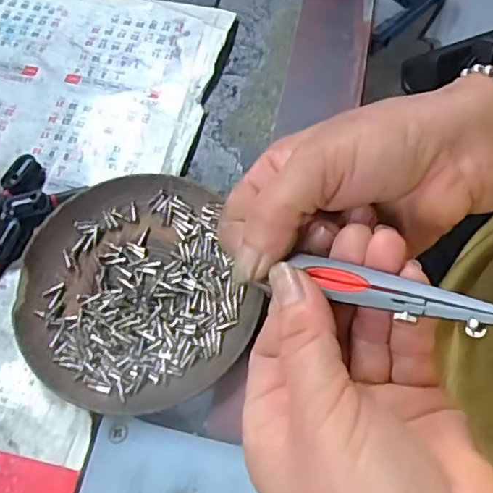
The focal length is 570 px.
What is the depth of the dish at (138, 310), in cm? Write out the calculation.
Edges: (15, 297), (265, 297)
Actual size ~ 12.4 cm
Size in pixels = 265 - 15 = 250 px
Distance from the camera = focal length * actual size / size in pixels = 570 * 12.4 / 250 = 28.3 cm
